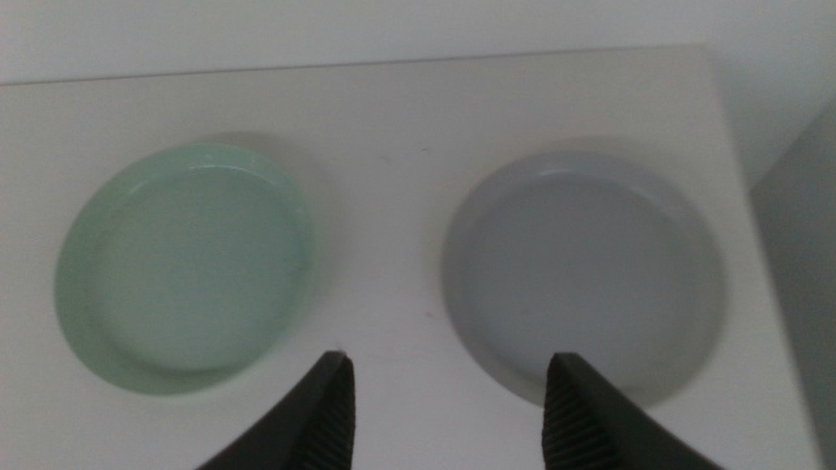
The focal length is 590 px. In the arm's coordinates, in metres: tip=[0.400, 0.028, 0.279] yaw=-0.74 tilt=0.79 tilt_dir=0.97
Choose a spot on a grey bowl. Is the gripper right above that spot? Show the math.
Grey bowl: at (581, 274)
Going straight down, the gripper lands at: (490, 468)
Error right in the image ≈ 0.069 m
Error up in the image ≈ 0.126 m
Image right, in the arm's axes = (cos(yaw), sin(yaw)) = (cos(-0.74), sin(-0.74)) = (0.738, -0.674)
Image up, in the arm's axes = (-sin(yaw), cos(yaw)) = (0.674, 0.738)
Move = error right * image right + error up * image up = 0.069 * (0.738, -0.674) + 0.126 * (0.674, 0.738) = (0.136, 0.046) m
Target = tip + move = (0.400, 0.028) + (0.136, 0.046) = (0.536, 0.074) m
Distance to move = sqrt(0.136^2 + 0.046^2) = 0.144 m
Lined up (within 0.02 m)? 0.144 >= 0.02, so no
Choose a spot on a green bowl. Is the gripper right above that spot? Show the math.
Green bowl: at (183, 266)
Going straight down, the gripper lands at: (490, 468)
Error right in the image ≈ -0.216 m
Error up in the image ≈ 0.134 m
Image right, in the arm's axes = (cos(yaw), sin(yaw)) = (cos(-0.74), sin(-0.74)) = (0.738, -0.674)
Image up, in the arm's axes = (-sin(yaw), cos(yaw)) = (0.674, 0.738)
Move = error right * image right + error up * image up = -0.216 * (0.738, -0.674) + 0.134 * (0.674, 0.738) = (-0.069, 0.244) m
Target = tip + move = (0.400, 0.028) + (-0.069, 0.244) = (0.331, 0.272) m
Distance to move = sqrt((-0.069)^2 + 0.244^2) = 0.254 m
Lined up (within 0.02 m)? 0.254 >= 0.02, so no
